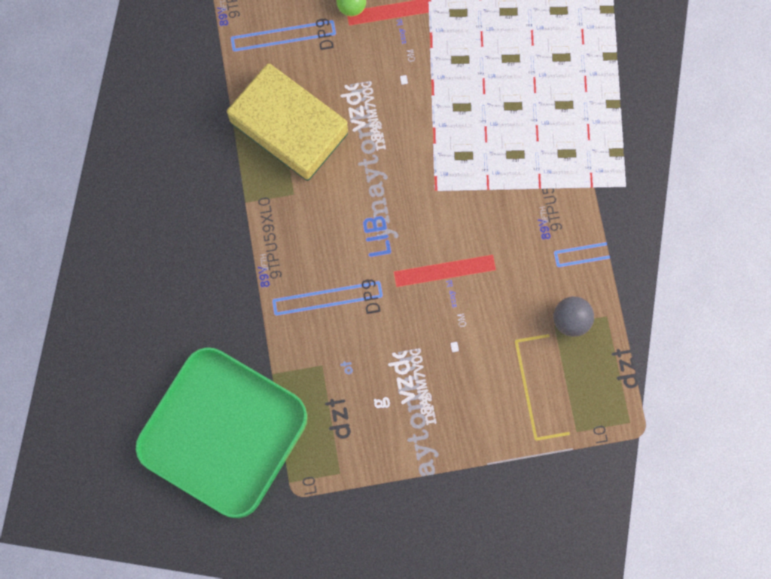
From the viewpoint of this shot, is pixel x=504, y=179 under 3 metres away?
Answer:
Yes.
From this vantage point, how far off is the sponge at pixel x=287, y=122? Tell me briefly.
Answer:
The depth is 1.45 metres.
Depth reading at the tray at pixel x=222, y=433? Tell me briefly.
Answer:
1.41 metres.
Camera distance of the ball at pixel x=574, y=316? Tell me briefly.
Answer:
1.39 metres or so.
